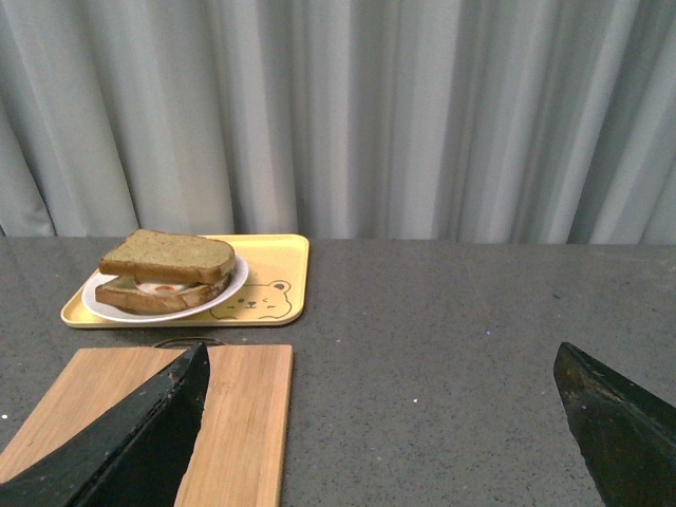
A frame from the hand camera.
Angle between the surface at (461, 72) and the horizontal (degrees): 88
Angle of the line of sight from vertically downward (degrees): 61
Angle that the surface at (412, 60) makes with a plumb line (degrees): 2
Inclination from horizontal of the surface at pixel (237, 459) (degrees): 2
